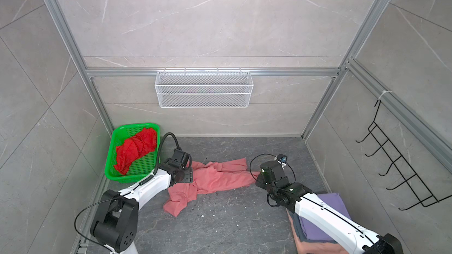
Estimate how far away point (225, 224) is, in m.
0.89
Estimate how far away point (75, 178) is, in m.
0.87
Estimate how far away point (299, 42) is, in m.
0.86
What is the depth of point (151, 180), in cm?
58.7
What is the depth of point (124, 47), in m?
0.86
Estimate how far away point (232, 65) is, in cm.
92.2
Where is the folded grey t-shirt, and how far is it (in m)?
(302, 236), 0.802 m
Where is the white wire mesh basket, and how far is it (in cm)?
(172, 91), 89.8 cm
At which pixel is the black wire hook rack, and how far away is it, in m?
(397, 161), 0.692 m
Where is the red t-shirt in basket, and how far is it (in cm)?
(146, 140), 114.7 cm
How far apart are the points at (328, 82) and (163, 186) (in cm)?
95.5
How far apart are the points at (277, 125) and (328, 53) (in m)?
0.43
